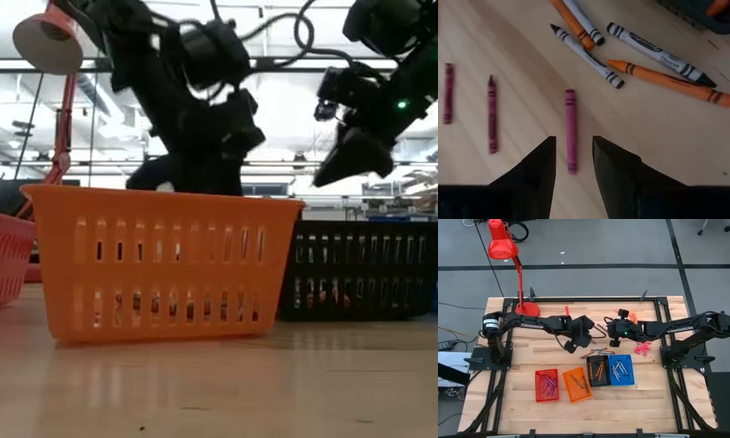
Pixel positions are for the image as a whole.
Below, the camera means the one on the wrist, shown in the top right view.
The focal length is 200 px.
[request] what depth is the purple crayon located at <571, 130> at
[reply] About 7.3 inches
